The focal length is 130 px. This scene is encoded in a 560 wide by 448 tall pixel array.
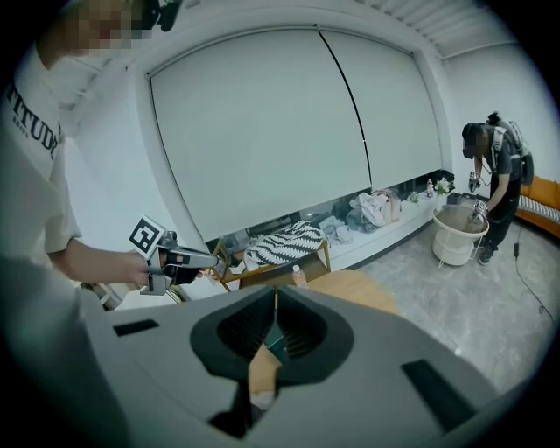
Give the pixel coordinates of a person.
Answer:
(494, 176)

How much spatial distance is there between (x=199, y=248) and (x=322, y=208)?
1464mm

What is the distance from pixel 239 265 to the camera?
0.74 meters

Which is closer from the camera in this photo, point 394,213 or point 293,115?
point 293,115

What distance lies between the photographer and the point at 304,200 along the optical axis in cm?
114.3

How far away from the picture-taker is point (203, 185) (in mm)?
1008

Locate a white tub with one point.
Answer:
[459,231]

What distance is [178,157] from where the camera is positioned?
35.47 inches

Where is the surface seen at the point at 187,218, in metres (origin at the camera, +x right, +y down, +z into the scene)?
(-0.798, -0.041, 1.055)

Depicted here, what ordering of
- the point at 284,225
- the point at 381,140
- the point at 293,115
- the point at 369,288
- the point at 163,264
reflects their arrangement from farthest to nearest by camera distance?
the point at 284,225
the point at 381,140
the point at 293,115
the point at 369,288
the point at 163,264

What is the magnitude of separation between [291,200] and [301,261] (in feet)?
1.68

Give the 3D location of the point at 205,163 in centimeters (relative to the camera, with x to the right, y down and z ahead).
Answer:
(-58.4, -48.6, 94.9)

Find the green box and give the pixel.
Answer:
[275, 344]

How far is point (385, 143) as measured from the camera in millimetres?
1017

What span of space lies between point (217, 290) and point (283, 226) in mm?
1112

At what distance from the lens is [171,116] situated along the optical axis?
767 millimetres

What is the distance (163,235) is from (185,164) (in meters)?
1.02

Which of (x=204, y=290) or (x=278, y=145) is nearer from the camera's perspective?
(x=278, y=145)

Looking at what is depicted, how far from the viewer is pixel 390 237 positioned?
3.810 feet

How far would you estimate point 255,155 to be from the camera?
3.203 feet
